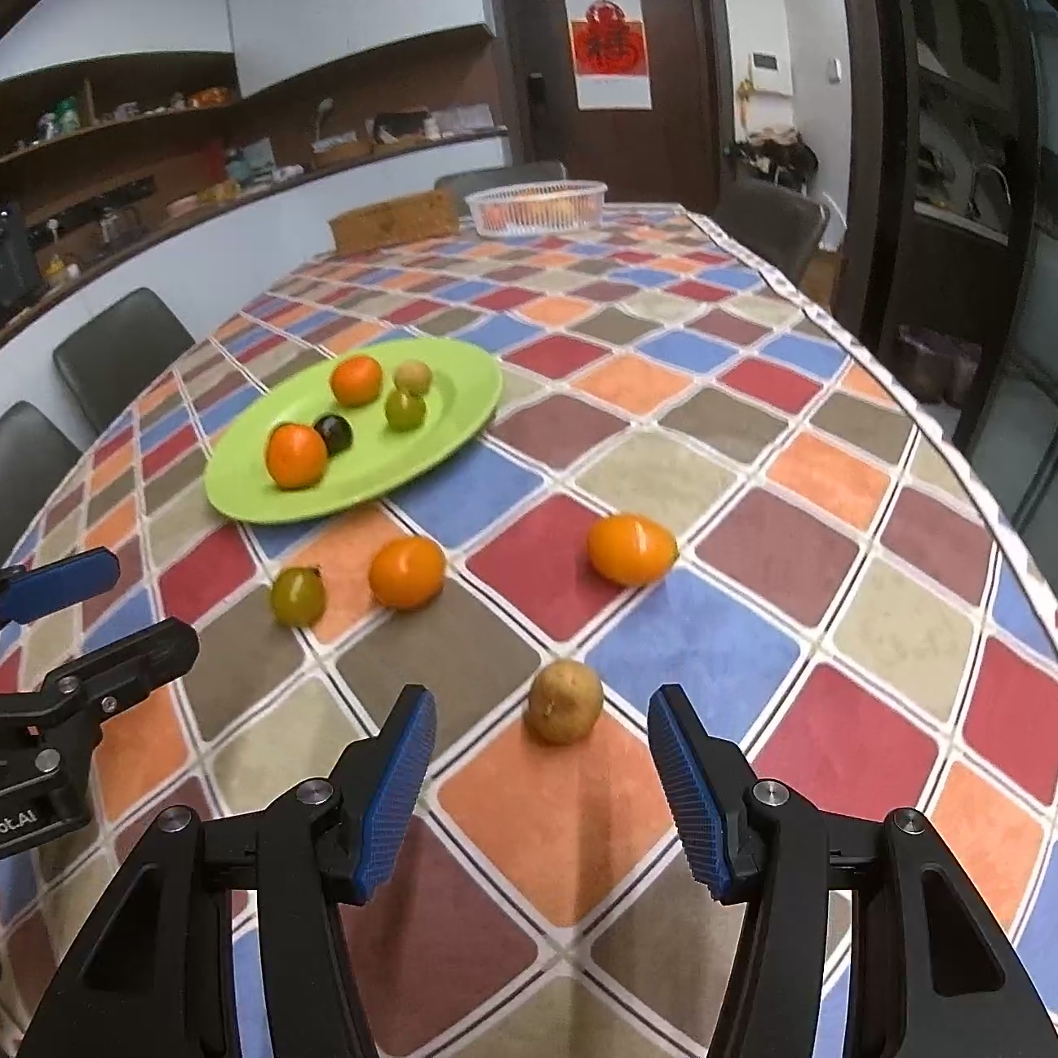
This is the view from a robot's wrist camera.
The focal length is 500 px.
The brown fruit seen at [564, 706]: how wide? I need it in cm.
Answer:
Best guess: 2.5 cm.
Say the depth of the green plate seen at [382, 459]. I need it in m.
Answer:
Approximately 0.293 m.
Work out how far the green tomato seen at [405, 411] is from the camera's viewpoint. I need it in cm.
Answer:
Around 29.8 cm.
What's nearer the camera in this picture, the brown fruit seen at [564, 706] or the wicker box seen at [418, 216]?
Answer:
It looks like the brown fruit is nearer.
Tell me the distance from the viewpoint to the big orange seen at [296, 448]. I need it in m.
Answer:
Maybe 0.262 m.
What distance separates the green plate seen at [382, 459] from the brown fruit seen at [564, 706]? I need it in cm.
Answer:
About 20.2 cm.
